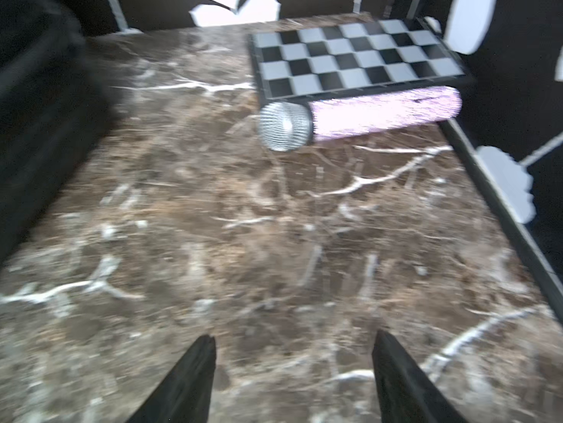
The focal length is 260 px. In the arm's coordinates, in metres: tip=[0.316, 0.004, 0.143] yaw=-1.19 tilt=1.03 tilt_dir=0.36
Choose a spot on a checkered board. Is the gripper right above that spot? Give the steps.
Checkered board: pixel (355, 55)
Where the gripper would land: (285, 361)
Error right in the image ≈ 0.088 m
Error up in the image ≈ 0.330 m
Image right, in the arm's axes = (cos(yaw), sin(yaw)) = (cos(-1.19), sin(-1.19)) = (0.372, -0.928)
Image up, in the arm's axes = (-sin(yaw), cos(yaw)) = (0.928, 0.372)
Move = error right * image right + error up * image up = 0.088 * (0.372, -0.928) + 0.330 * (0.928, 0.372) = (0.339, 0.041) m
Goal = tip + move = (0.316, 0.004) + (0.339, 0.041) = (0.655, 0.045) m
Length of the move = sqrt(0.339^2 + 0.041^2) = 0.341 m
Lined up (within 0.02 m)? 0.341 >= 0.02, so no
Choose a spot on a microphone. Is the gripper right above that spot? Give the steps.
Microphone: pixel (359, 118)
Where the gripper would land: (285, 361)
Error right in the image ≈ 0.078 m
Error up in the image ≈ 0.216 m
Image right, in the arm's axes = (cos(yaw), sin(yaw)) = (cos(-1.19), sin(-1.19)) = (0.372, -0.928)
Image up, in the arm's axes = (-sin(yaw), cos(yaw)) = (0.928, 0.372)
Move = error right * image right + error up * image up = 0.078 * (0.372, -0.928) + 0.216 * (0.928, 0.372) = (0.229, 0.008) m
Goal = tip + move = (0.316, 0.004) + (0.229, 0.008) = (0.545, 0.012) m
Length of the move = sqrt(0.229^2 + 0.008^2) = 0.229 m
Lined up (within 0.02 m)? 0.229 >= 0.02, so no
